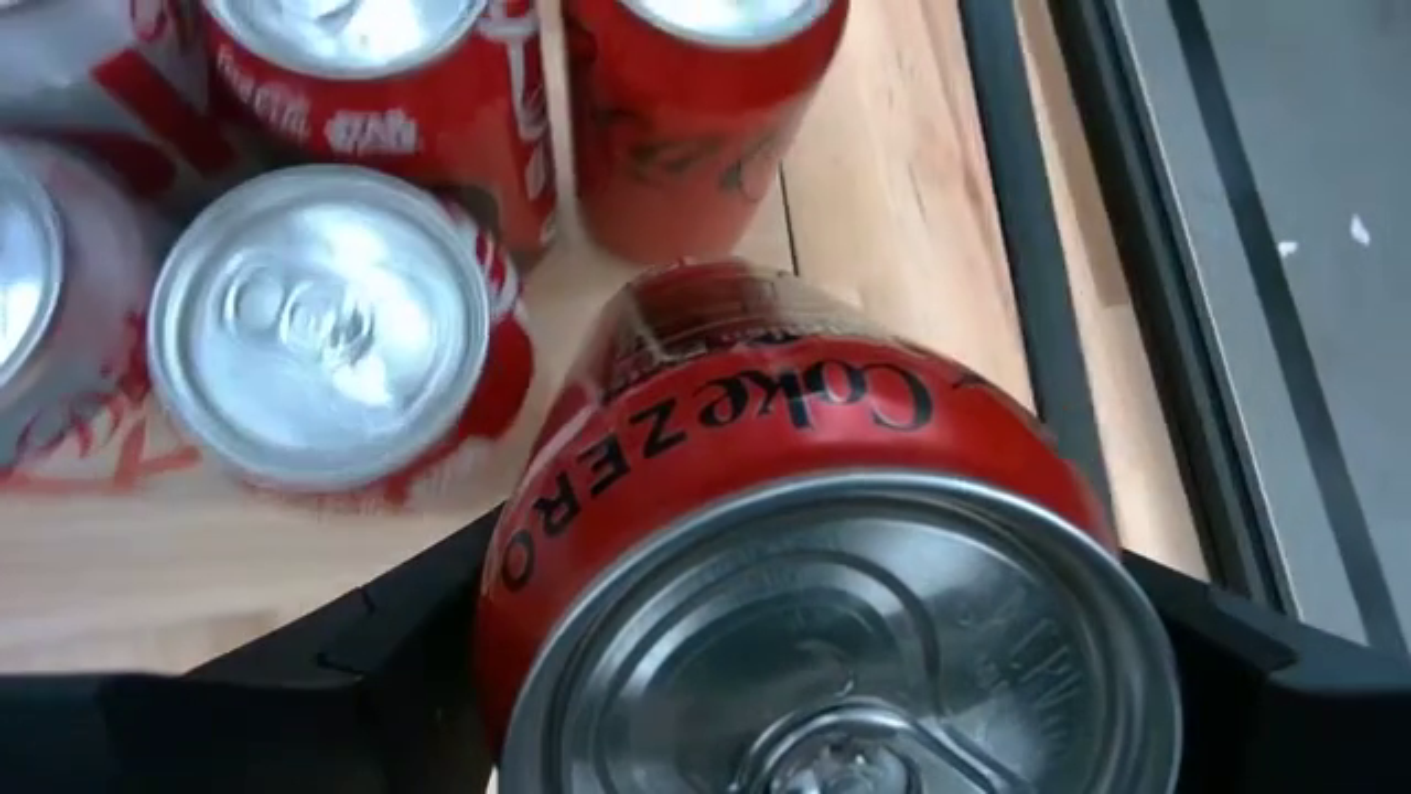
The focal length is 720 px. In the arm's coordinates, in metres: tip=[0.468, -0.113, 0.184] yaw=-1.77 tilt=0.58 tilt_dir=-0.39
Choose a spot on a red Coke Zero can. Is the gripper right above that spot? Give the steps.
Red Coke Zero can: pixel (794, 552)
Going straight down, the gripper lands at: (771, 521)
Offset right in the picture ~ -0.009 m, after correcting for the viewing angle (in raw pixels, the point is right of the landing spot)
Offset up in the picture ~ -0.005 m
Picture right, in the arm's axes = (cos(yaw), sin(yaw)) = (cos(-1.77), sin(-1.77)) = (-0.198, -0.980)
Picture up, in the arm's axes = (-sin(yaw), cos(yaw)) = (0.980, -0.198)
Move = offset right * picture right + offset up * picture up = -0.009 * (-0.198, -0.980) + (-0.005) * (0.980, -0.198) = (-0.003, 0.010) m
Goal = tip + move = (0.468, -0.113) + (-0.003, 0.010) = (0.465, -0.103) m
Length of the move = sqrt((-0.003)**2 + 0.010**2) = 0.010 m
Lined up (within 0.02 m)? 0.010 < 0.02, so yes
